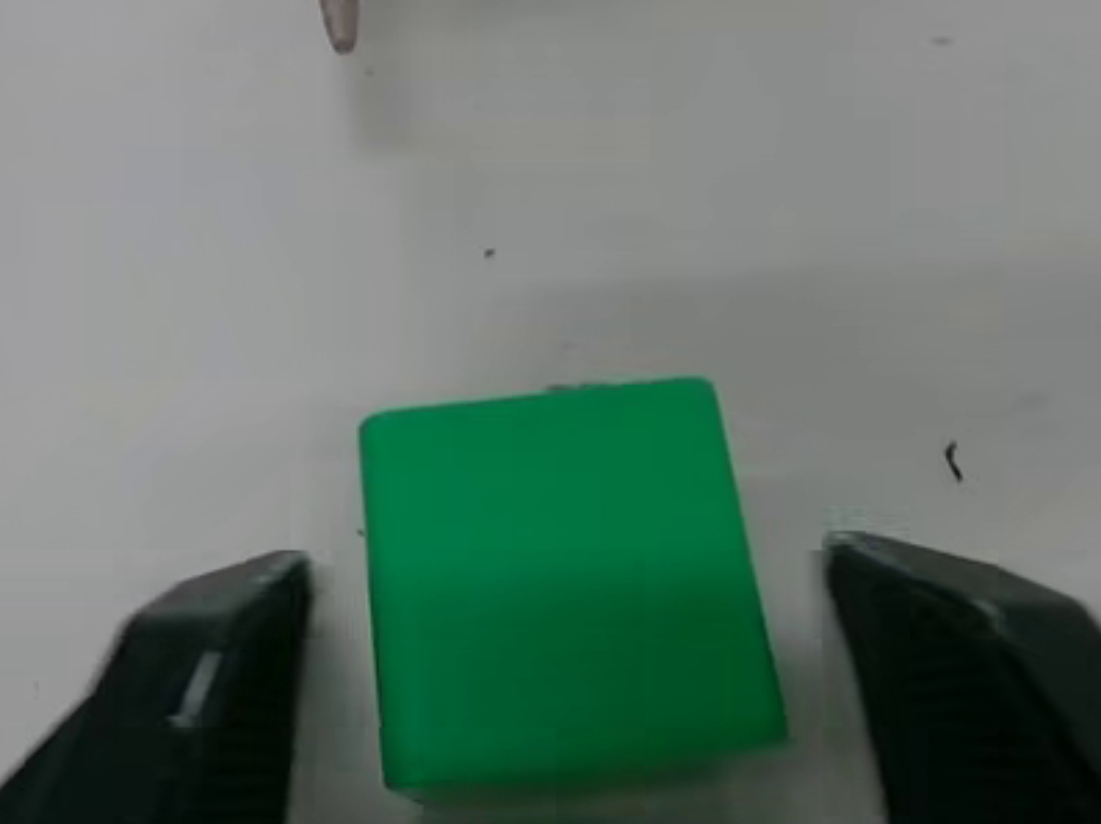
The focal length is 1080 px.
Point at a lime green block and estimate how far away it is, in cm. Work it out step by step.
Pixel: (562, 582)
Edges: (371, 613), (750, 564)
Span in the image = √((750 - 371)² + (613 - 564)²) = 382 px
Real span ≈ 3.0 cm
Distance from the camera = focal length × real span / span in the image = 1080 × 3.0 / 382 = 8.5 cm
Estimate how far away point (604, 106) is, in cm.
12.0
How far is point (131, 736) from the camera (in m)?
0.070
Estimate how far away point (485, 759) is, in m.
0.077
